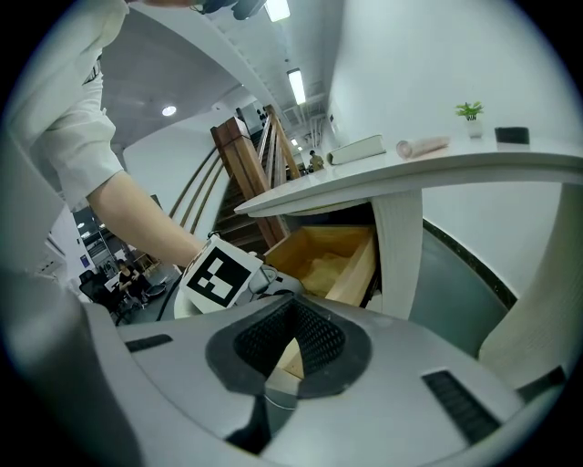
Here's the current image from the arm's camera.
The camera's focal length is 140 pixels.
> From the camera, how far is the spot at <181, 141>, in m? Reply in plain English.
The camera's distance to the spot at <181, 141> comes out to 1.8 meters.
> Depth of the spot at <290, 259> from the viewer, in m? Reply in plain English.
Along the camera's viewing axis, the spot at <290, 259> is 0.4 meters out.
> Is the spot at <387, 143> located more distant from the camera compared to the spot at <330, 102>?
no
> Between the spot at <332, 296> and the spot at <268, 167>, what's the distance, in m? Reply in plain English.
The vector from the spot at <332, 296> to the spot at <268, 167> has a length of 1.4 meters.
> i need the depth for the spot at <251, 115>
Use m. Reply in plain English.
The range from the camera to the spot at <251, 115> is 4.9 meters.
